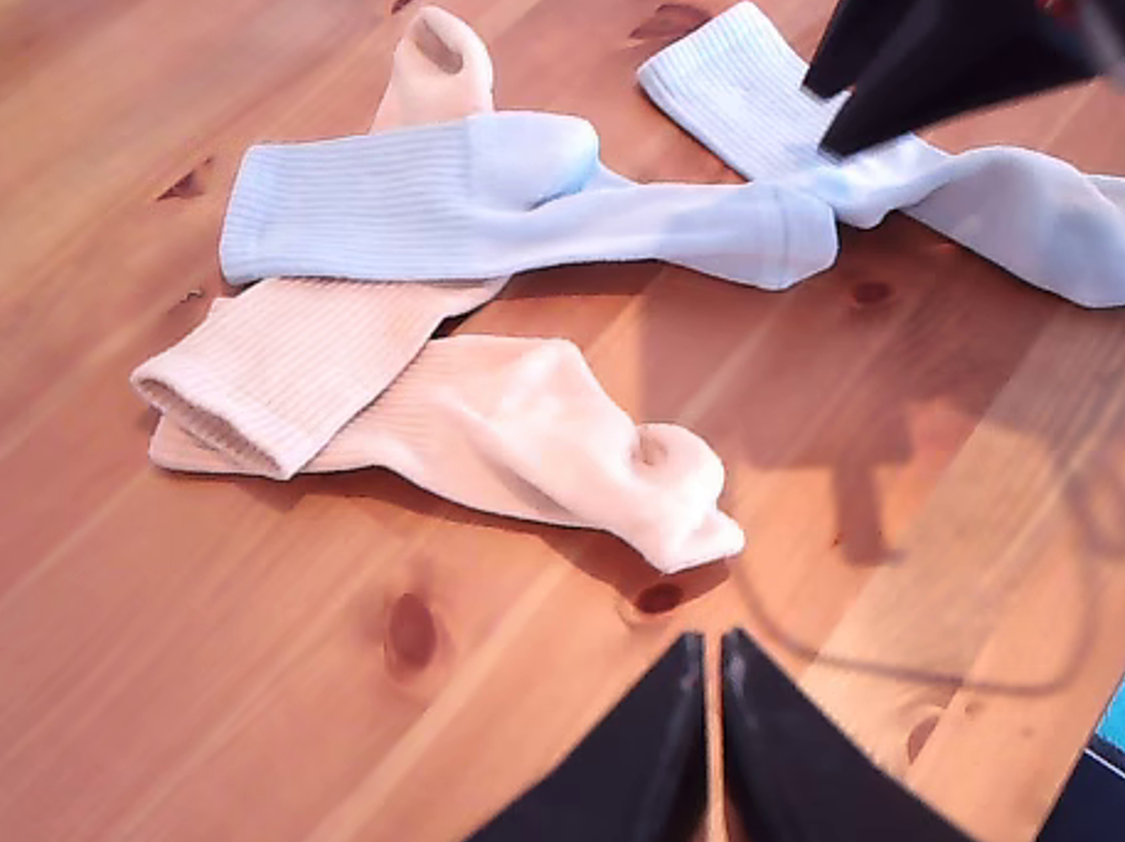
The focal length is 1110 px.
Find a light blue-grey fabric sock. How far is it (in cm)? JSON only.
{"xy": [488, 195], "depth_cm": 43.1}
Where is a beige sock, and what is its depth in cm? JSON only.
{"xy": [503, 424], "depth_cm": 39.5}
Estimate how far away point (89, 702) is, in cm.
36.1
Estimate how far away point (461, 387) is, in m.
0.41
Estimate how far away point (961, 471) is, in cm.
41.3
